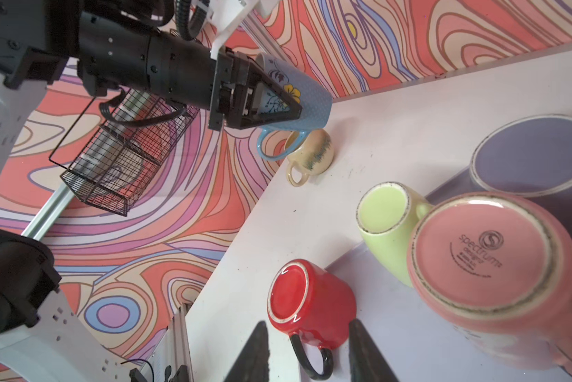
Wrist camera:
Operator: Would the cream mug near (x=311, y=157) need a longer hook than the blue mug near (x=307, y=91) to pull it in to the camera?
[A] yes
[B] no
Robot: A
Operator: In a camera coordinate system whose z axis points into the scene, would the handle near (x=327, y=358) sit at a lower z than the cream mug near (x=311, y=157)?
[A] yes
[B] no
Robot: A
